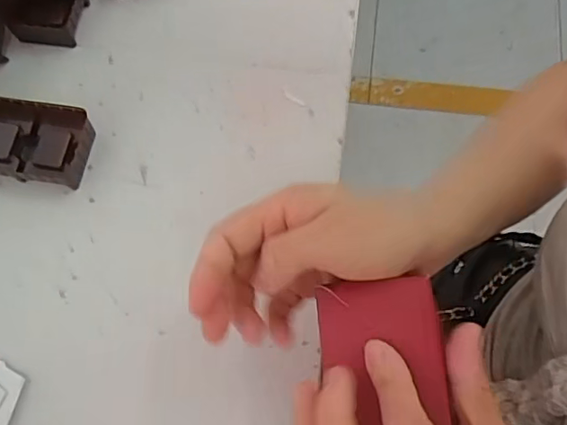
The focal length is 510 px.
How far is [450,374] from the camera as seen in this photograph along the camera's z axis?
23.3 cm

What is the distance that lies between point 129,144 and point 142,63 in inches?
2.92

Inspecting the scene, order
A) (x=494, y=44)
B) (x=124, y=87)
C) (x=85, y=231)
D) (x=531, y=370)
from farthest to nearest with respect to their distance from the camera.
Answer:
(x=494, y=44) > (x=124, y=87) > (x=85, y=231) > (x=531, y=370)

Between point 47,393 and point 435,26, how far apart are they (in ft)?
4.100

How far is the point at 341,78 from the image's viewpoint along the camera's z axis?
0.412m

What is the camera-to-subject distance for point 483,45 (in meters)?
1.270

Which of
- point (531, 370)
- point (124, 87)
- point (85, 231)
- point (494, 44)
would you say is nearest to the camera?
point (531, 370)

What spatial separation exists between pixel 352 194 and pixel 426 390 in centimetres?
9.4

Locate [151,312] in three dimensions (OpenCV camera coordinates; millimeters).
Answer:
(-93, 70, 349)

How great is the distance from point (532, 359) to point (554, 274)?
8.0cm

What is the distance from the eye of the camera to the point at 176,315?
13.71 inches

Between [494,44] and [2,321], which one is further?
[494,44]

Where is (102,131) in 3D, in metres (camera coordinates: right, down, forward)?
(-0.142, -0.063, 0.394)

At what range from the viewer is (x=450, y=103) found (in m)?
1.231

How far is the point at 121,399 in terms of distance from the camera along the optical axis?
1.060 feet

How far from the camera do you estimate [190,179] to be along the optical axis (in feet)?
1.252

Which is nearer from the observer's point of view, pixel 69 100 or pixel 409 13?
pixel 69 100

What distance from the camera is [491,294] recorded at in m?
0.440

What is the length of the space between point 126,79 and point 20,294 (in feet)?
0.609

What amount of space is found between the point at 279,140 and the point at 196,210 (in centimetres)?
8.4

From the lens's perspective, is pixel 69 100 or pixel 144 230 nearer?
pixel 144 230

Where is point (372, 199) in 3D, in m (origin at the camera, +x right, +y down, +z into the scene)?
(0.041, -0.006, 0.239)

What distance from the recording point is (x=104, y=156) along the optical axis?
38.7 cm
